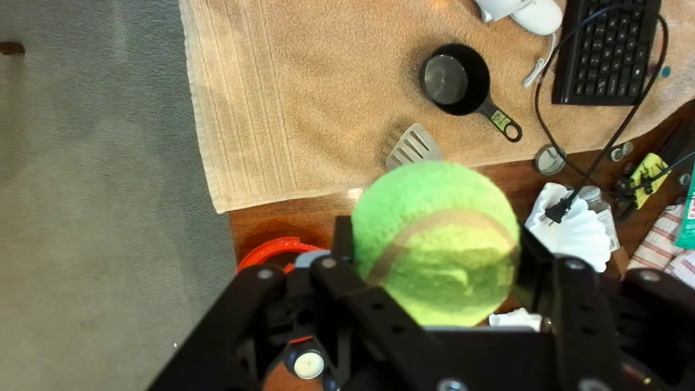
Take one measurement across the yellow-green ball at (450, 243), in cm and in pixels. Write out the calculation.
Real span: about 5.8 cm
Opposite edges: (354, 243), (519, 243)
Span in pixels = 519 - 354 = 165 px
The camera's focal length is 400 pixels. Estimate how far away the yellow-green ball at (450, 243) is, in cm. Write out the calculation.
Distance from the camera = focal length * real span / span in pixels = 400 * 5.8 / 165 = 14.1 cm
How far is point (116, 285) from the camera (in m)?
1.347
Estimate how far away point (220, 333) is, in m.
0.091
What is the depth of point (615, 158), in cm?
60.3
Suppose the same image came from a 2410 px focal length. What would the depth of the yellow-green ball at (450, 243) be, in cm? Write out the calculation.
Distance from the camera = focal length * real span / span in pixels = 2410 * 5.8 / 165 = 84.7 cm
